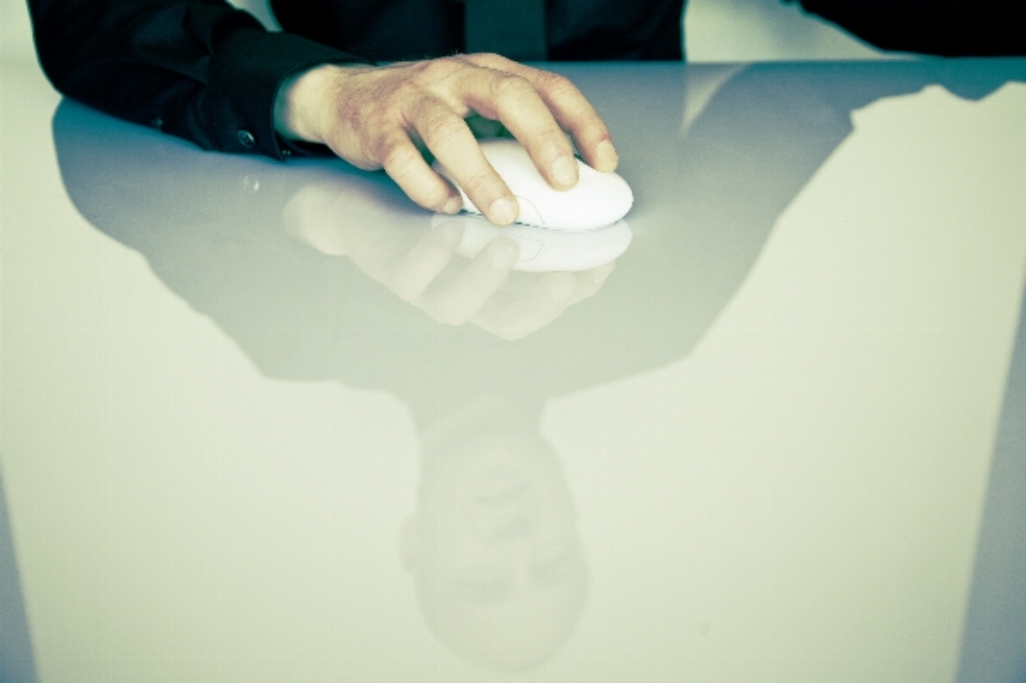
Operator: Say whether the white computer mouse seen at [548, 201] is located less than 100 cm from the camera that shot this.
Robot: yes
Operator: Depth to the point at [47, 432], please. In cm, please.
Robot: The z-distance from the camera to the point at [47, 432] is 47.0 cm.
Operator: Camera-to-point at [555, 481] range, in cm?
Robot: The picture puts the point at [555, 481] at a depth of 44.2 cm.
Operator: In this picture, how far from the camera is the point at [377, 533], in cm?
Robot: The estimated depth of the point at [377, 533] from the camera is 42.5 cm.
Operator: Estimate depth: the point at [754, 574]. In cm, please.
Robot: The point at [754, 574] lies at roughly 41.2 cm from the camera.
Operator: Tell me how far it is between the point at [555, 481] and the white computer mouse seen at [548, 201]. In cm, please.
Robot: The estimated distance from the white computer mouse seen at [548, 201] to the point at [555, 481] is 20.5 cm.
